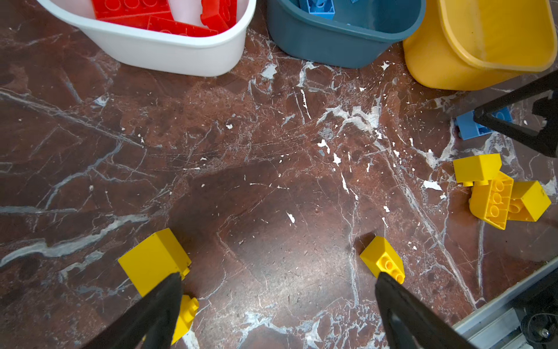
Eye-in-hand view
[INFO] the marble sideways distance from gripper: 1.4 centimetres to the right
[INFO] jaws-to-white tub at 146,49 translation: 10.4 centimetres to the left / 10.1 centimetres up / 12.4 centimetres forward
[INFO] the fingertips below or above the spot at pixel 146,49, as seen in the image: Below
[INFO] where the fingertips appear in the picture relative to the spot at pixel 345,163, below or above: Below
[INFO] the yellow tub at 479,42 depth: 29.0 centimetres
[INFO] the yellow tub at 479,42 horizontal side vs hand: Right
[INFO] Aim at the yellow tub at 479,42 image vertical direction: Up
